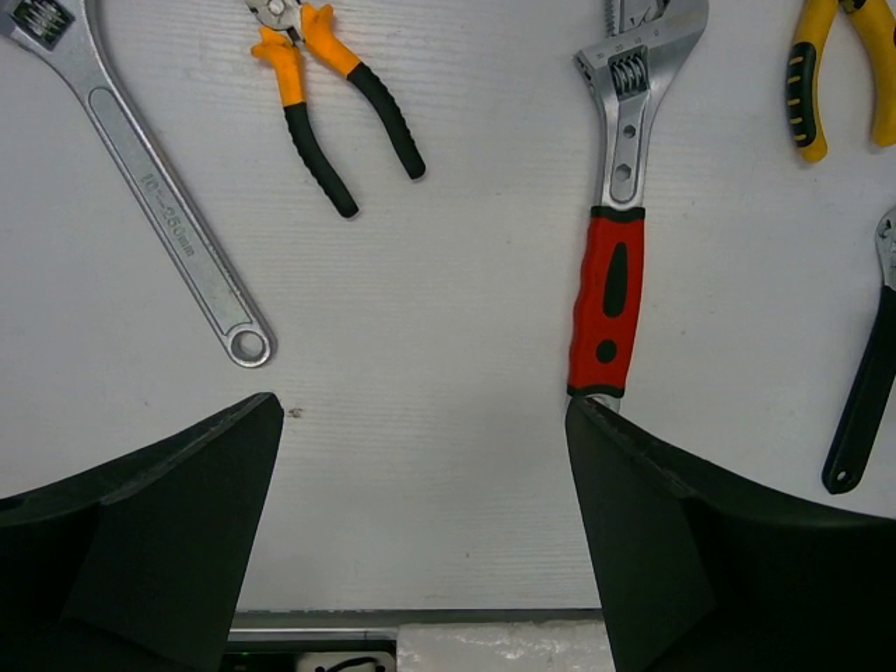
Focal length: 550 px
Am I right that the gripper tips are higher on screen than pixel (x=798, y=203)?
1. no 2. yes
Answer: 1
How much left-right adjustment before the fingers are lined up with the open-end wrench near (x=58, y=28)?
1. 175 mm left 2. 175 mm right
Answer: 1
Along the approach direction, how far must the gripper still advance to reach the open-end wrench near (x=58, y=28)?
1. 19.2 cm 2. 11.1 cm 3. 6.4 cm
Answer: 1
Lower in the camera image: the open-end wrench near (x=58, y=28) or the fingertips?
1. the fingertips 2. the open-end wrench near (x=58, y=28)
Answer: 1
